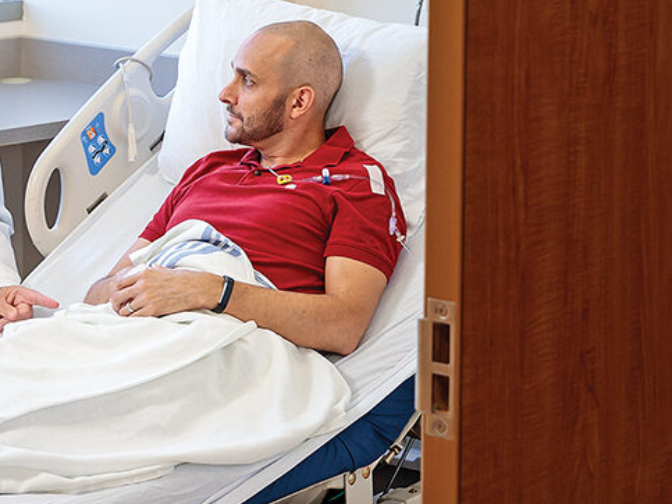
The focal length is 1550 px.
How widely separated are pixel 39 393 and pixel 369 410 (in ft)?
1.69

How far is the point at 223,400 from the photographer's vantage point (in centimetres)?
240

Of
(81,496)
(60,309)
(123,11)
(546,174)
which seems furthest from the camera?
(123,11)

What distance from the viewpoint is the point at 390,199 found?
2.78m

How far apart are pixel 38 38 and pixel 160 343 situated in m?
1.98

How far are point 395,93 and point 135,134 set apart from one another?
2.05 ft

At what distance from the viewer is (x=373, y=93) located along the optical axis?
2938mm

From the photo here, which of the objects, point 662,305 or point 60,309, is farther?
point 60,309

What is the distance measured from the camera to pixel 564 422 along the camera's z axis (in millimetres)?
1356

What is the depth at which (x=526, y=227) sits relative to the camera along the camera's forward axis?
50.1 inches

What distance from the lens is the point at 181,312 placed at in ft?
8.32

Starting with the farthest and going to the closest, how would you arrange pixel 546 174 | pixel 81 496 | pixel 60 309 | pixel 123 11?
1. pixel 123 11
2. pixel 60 309
3. pixel 81 496
4. pixel 546 174

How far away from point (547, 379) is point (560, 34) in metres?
0.29

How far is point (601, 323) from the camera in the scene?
1383mm

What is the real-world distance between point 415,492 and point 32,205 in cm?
93

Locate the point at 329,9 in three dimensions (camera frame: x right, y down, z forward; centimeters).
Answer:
(-2, -58, 375)

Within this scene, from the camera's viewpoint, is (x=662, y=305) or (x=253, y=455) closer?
(x=662, y=305)

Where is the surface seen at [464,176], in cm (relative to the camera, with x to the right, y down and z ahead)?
(10, -6, 120)

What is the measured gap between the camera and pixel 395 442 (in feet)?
8.36

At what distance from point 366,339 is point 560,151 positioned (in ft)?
4.51

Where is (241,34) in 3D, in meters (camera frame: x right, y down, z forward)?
(-0.19, -0.43, 3.06)

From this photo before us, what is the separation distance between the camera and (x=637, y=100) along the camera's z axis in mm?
1379
